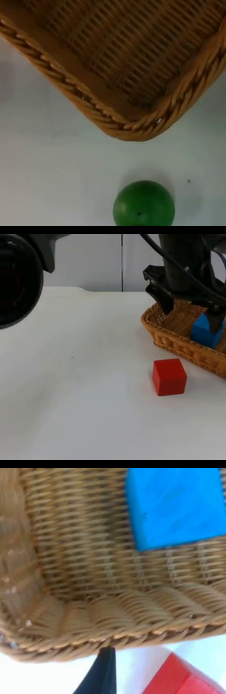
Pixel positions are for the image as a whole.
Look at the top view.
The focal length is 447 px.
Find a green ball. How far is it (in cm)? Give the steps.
Pixel: (143, 209)
Edge pixels: (114, 203), (174, 214)
Apparent size = √((174 - 114)² + (214 - 203)²) = 61 px
True size ≈ 4.2 cm
Distance = focal length × true size / apparent size = 447 × 4.2 / 61 = 30.8 cm
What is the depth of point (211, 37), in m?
0.34
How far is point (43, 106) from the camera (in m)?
0.36
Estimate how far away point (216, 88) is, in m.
0.35
